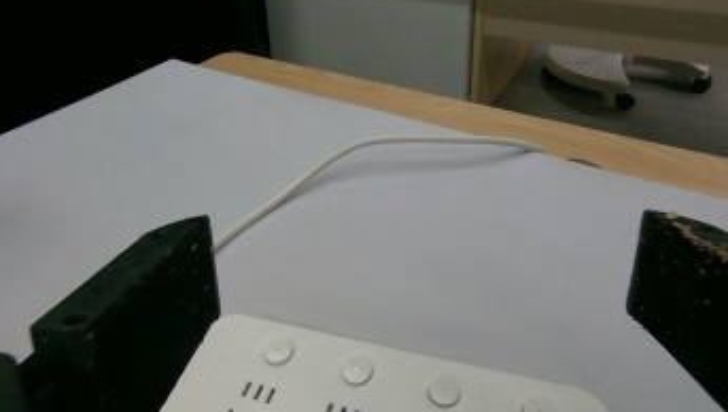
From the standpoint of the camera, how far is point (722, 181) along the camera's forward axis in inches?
15.10

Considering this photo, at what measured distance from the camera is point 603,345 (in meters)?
0.254

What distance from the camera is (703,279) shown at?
76 mm

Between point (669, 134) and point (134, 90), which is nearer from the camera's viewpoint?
point (134, 90)

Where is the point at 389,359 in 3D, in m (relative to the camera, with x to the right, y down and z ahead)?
(0.013, 0.075, 0.227)

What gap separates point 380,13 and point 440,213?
1.338 metres

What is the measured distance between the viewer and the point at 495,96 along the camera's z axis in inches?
68.65

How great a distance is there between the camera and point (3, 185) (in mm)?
430

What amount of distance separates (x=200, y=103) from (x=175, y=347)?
50.4cm

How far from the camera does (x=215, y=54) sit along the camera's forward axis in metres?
1.516

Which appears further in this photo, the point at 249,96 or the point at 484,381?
the point at 249,96

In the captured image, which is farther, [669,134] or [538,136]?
[669,134]

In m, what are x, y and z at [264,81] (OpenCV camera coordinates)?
(-0.132, -0.165, 0.614)

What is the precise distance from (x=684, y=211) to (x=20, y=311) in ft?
1.532

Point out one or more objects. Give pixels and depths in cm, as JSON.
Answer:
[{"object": "power strip", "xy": [387, 391], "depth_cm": 21.4}]

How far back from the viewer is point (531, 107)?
1677 mm

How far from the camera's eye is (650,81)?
1.764 meters

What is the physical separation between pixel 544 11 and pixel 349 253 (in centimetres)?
128.8
